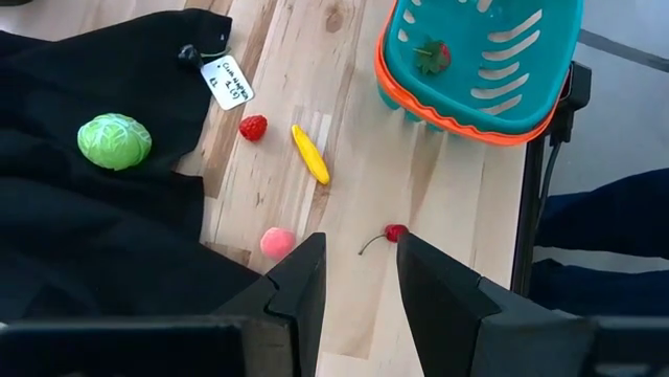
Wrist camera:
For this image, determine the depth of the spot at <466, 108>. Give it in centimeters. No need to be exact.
Around 28 centimeters.
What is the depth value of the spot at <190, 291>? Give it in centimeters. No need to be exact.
Around 29 centimeters.
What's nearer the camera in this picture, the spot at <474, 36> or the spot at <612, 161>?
The spot at <474, 36>.
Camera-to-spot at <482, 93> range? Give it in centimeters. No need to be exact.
Around 39 centimeters.
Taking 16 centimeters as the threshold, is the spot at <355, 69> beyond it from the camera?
Yes.
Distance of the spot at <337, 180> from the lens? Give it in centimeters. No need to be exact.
Around 35 centimeters.
